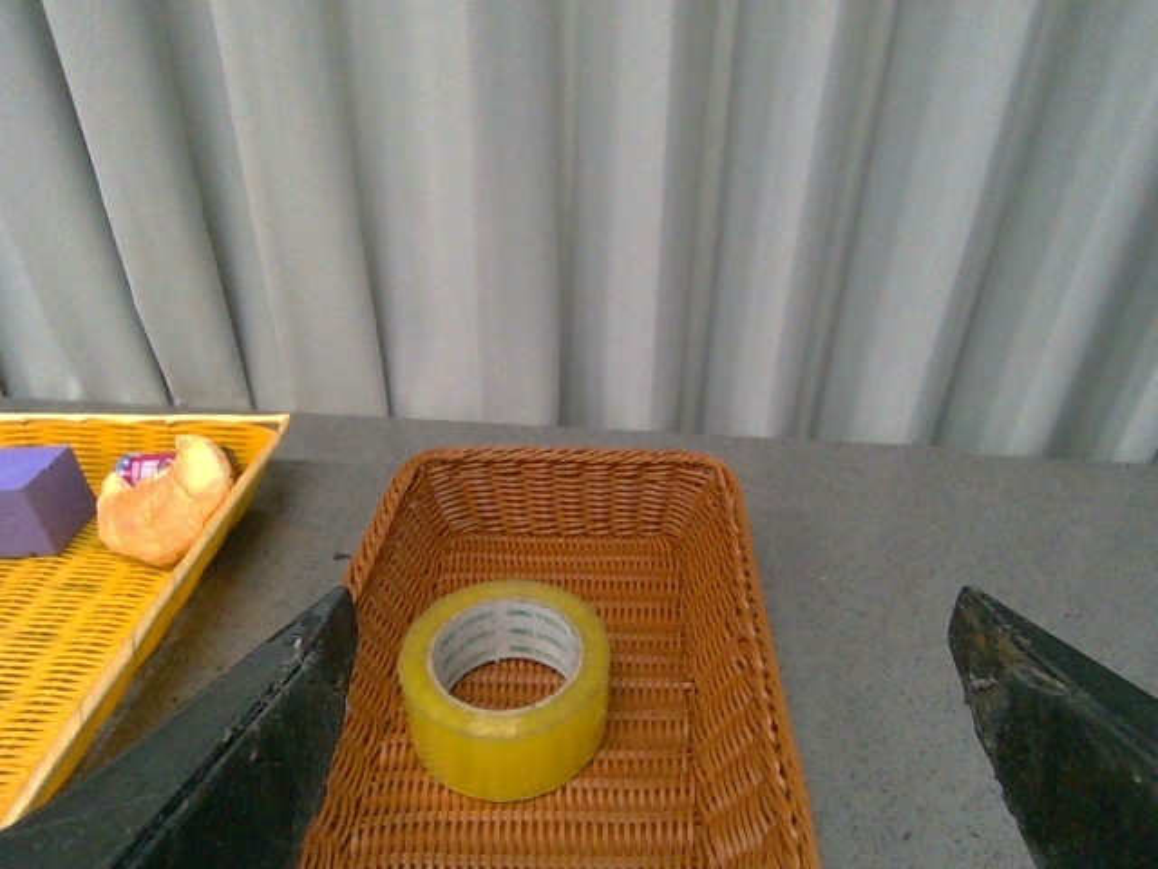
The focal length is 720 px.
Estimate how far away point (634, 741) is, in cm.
39.2
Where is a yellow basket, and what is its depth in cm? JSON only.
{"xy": [85, 614], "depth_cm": 47.6}
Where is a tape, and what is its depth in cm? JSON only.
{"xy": [500, 755], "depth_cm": 33.8}
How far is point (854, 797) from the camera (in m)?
0.373
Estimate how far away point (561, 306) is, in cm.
67.6
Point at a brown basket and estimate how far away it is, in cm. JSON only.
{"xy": [693, 783], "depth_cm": 37.1}
